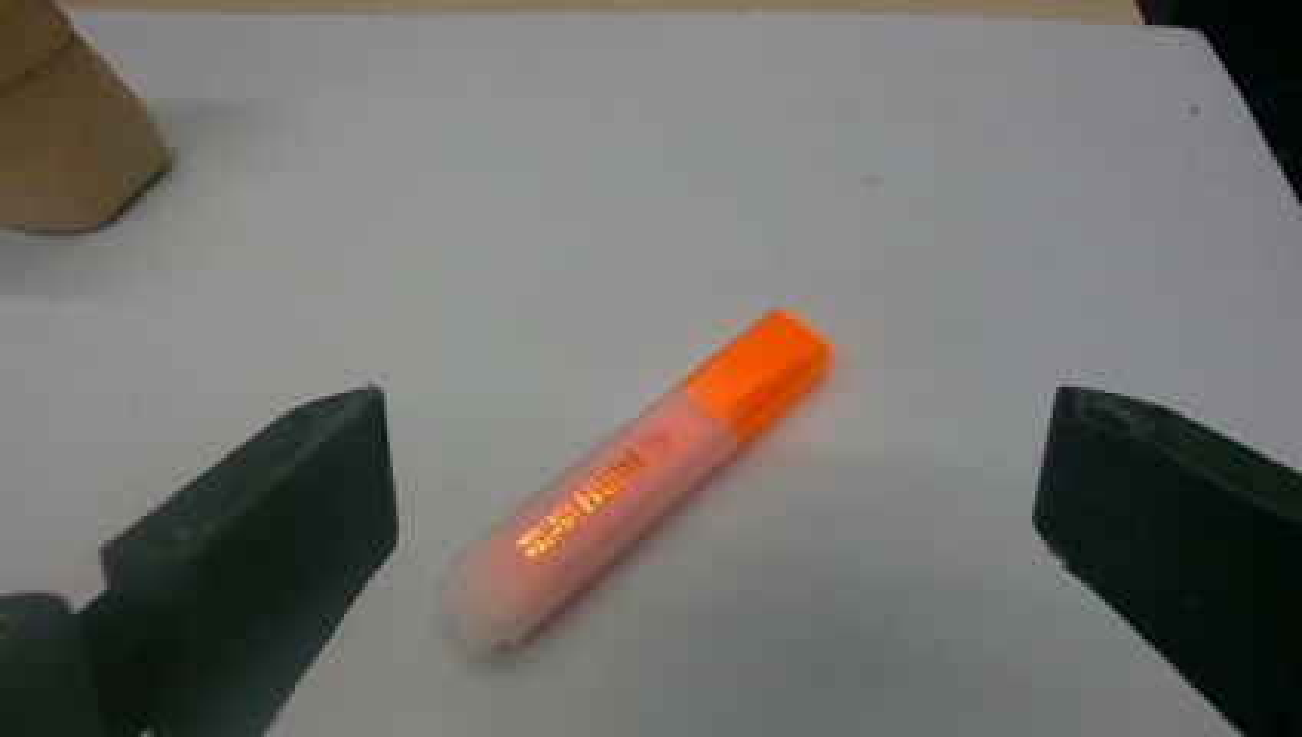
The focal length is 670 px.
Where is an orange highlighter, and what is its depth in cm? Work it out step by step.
Location: (637, 480)
Edge pixels: (455, 629), (813, 330)
Apparent size = sqrt((813 - 455)^2 + (629 - 330)^2) = 466 px
True size: about 12.4 cm
Distance from the camera = focal length * true size / apparent size = 670 * 12.4 / 466 = 17.8 cm
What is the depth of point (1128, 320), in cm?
20.0
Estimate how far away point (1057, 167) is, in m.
0.242
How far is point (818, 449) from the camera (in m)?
0.183
